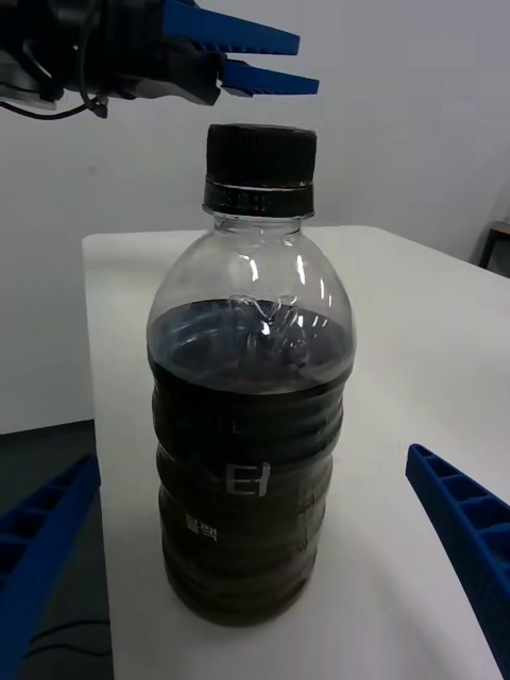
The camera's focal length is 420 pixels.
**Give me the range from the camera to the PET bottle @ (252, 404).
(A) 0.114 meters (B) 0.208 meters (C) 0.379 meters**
(A)

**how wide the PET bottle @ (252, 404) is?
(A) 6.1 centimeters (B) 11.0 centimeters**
(A)

